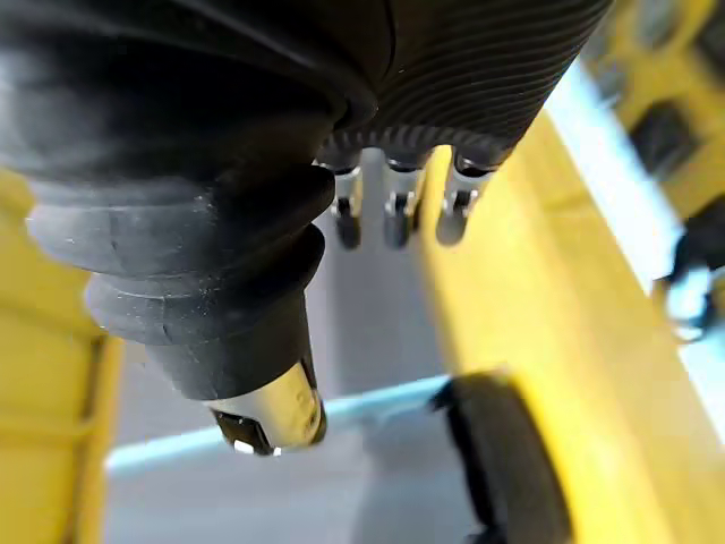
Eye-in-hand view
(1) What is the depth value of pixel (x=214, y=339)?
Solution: Roughly 7.9 cm.
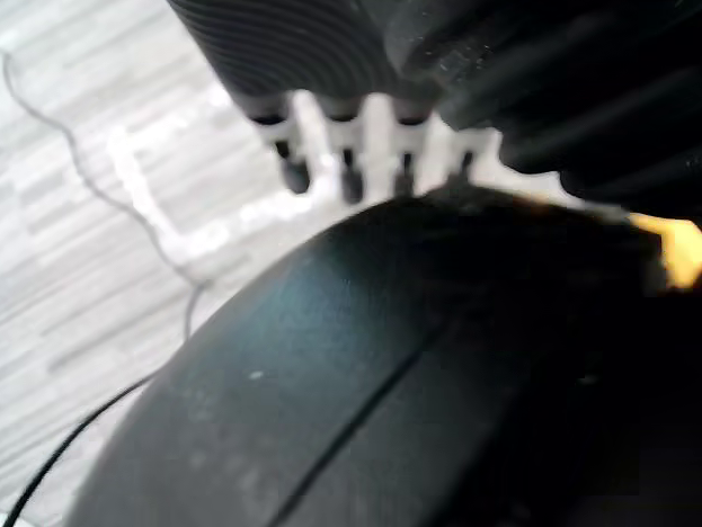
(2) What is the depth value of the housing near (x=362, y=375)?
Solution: Roughly 7.1 cm.
